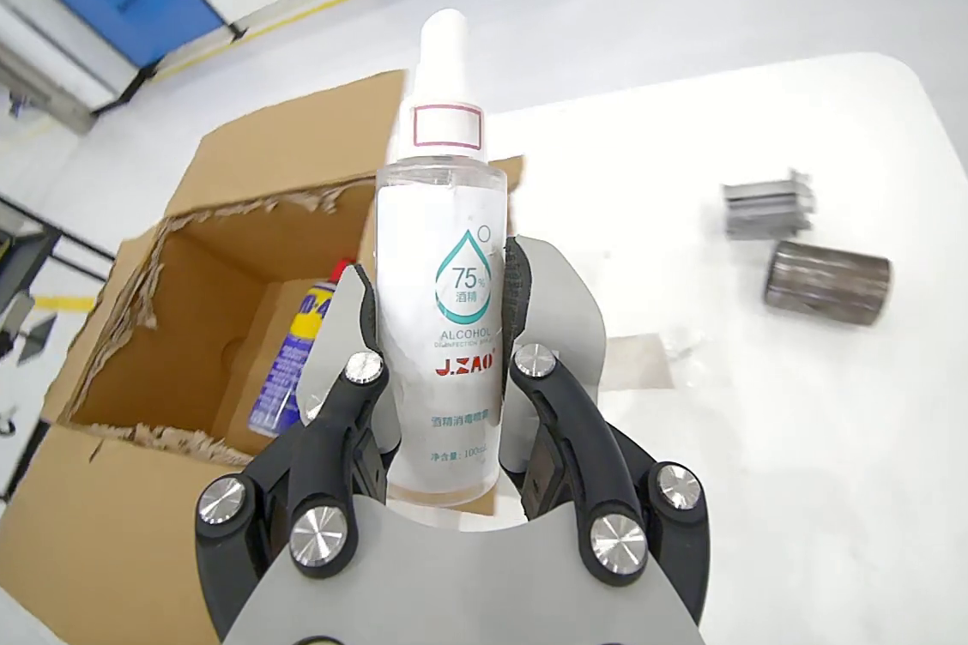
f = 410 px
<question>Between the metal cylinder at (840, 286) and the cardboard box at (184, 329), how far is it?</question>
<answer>61.5 centimetres.</answer>
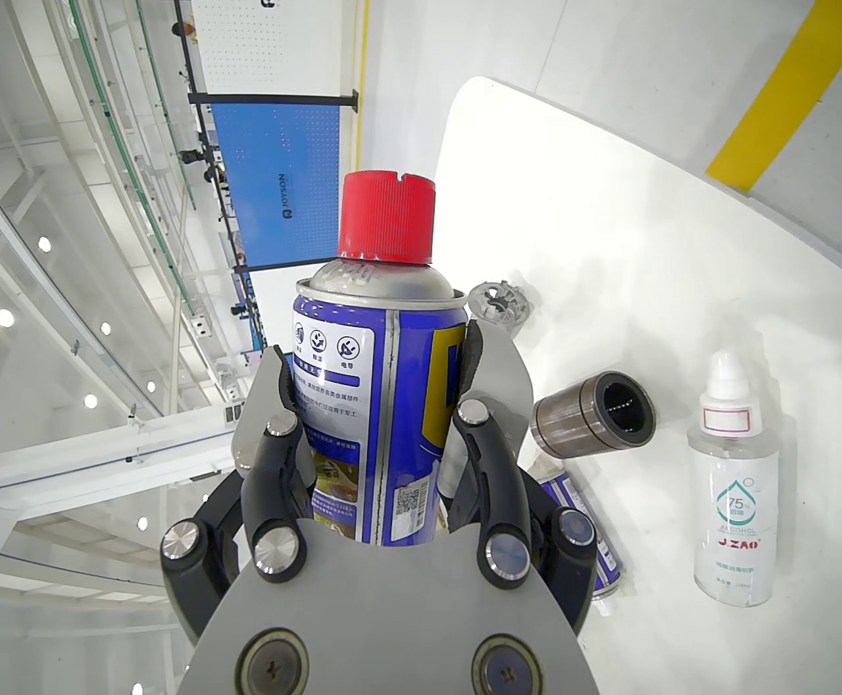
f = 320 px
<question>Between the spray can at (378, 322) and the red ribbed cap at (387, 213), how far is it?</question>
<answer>3.5 centimetres.</answer>
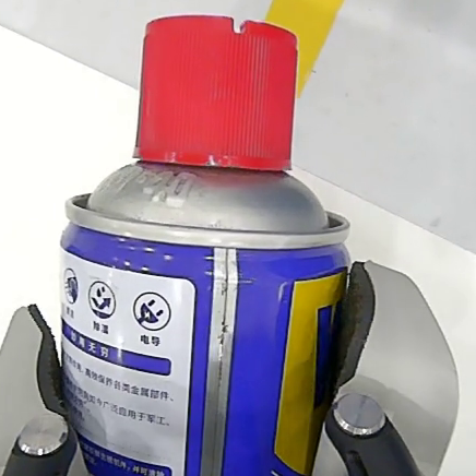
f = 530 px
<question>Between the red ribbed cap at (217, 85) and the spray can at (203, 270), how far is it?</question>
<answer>3.6 centimetres.</answer>
